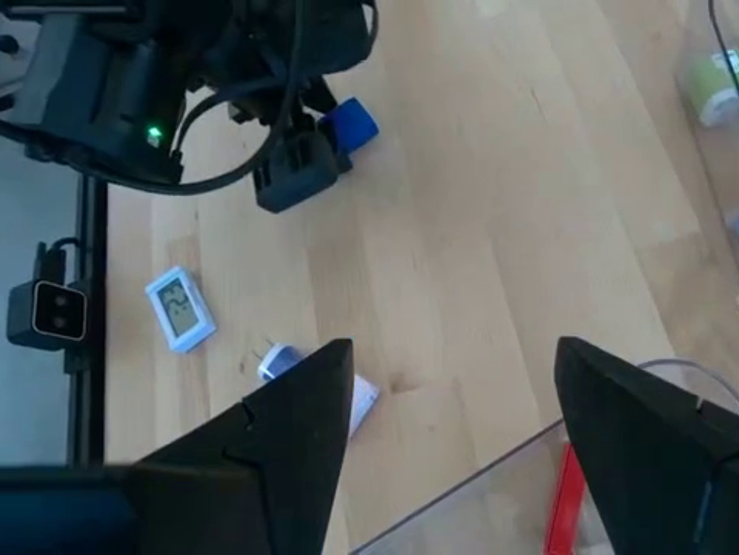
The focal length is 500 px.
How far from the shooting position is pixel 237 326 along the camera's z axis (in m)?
0.404

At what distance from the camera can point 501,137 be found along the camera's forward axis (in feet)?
1.263

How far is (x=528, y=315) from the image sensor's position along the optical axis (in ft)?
1.109

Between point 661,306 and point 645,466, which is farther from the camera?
point 661,306

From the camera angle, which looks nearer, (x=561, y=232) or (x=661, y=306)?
(x=661, y=306)

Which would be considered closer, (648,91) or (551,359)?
(551,359)

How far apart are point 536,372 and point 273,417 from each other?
0.943 ft

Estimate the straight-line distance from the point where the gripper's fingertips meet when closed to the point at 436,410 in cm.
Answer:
24.2

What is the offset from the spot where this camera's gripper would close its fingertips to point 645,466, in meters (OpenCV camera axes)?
(0.020, 0.010, -0.038)

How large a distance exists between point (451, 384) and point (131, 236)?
1.031ft

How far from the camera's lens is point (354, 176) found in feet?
1.356

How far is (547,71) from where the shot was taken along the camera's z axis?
391 mm

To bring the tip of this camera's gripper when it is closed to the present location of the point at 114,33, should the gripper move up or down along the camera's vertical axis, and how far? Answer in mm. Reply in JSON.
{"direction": "up", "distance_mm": 129}

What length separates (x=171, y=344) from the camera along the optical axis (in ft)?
1.318

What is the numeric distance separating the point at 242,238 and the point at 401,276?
14.3 cm

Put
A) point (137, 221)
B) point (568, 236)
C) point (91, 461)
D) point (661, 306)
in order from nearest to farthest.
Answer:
1. point (661, 306)
2. point (568, 236)
3. point (91, 461)
4. point (137, 221)

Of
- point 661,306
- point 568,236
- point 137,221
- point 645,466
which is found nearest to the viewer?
point 645,466

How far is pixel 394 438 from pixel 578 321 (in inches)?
5.80

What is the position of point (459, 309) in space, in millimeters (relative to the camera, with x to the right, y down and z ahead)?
(65, 22, 354)

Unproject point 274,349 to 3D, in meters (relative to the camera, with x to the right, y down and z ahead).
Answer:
(-0.065, 0.050, 0.356)

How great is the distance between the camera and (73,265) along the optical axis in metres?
0.465

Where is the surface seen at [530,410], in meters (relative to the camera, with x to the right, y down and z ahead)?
(0.106, 0.087, 0.319)

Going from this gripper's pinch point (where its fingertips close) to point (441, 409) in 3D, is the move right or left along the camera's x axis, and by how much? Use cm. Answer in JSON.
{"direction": "right", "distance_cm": 2.9}

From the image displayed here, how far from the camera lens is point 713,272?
310 mm

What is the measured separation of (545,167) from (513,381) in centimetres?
16.2

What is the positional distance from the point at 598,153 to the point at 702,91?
0.078 m

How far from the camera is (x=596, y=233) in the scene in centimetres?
34.1
